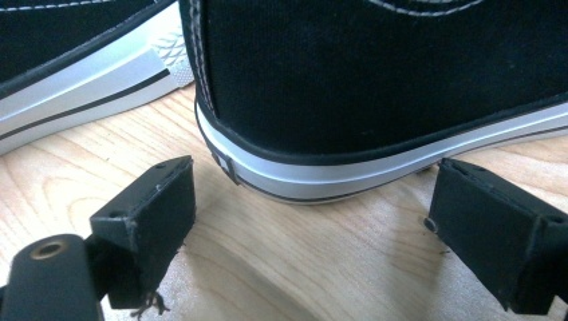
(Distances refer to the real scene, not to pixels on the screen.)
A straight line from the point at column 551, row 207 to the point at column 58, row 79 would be one hundred thirty-nine millimetres long.
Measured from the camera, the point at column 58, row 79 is ninety-four millimetres away.
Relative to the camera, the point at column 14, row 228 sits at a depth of one hundred millimetres.
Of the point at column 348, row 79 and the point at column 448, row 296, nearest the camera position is the point at column 348, row 79.
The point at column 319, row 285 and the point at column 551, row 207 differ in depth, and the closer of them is the point at column 551, row 207.
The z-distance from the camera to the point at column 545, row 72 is seventy-five millimetres.
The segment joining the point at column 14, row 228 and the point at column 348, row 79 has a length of one hundred twenty-one millimetres.
